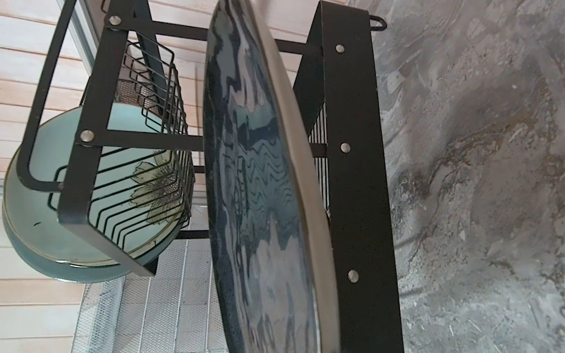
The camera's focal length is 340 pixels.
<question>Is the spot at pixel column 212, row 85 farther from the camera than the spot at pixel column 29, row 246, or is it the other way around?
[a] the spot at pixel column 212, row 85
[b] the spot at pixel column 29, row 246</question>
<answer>[b]</answer>
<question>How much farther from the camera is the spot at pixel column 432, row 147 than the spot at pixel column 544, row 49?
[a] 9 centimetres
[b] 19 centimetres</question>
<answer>[a]</answer>
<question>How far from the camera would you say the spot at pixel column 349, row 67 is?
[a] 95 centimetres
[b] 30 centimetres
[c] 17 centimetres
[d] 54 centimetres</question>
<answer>[b]</answer>
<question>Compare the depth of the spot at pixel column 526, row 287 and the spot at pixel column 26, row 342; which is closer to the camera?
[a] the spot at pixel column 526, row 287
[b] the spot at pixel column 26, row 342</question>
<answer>[a]</answer>
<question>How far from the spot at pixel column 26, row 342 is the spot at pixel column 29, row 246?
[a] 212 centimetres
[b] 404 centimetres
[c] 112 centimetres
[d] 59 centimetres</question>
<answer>[d]</answer>
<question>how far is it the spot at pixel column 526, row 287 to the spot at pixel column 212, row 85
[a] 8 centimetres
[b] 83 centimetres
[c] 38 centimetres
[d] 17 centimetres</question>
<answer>[d]</answer>
